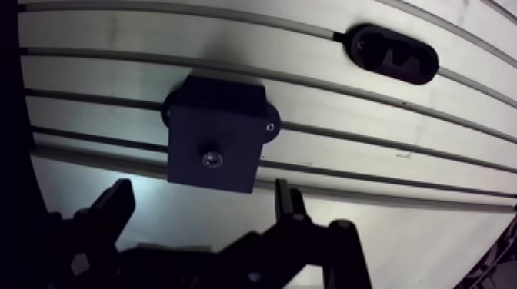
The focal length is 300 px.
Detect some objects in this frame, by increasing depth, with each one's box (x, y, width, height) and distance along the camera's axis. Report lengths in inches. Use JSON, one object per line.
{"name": "black box with knob", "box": [162, 76, 119, 117], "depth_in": 8.7}
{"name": "black oval plastic device", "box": [335, 24, 104, 61], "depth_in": 9.6}

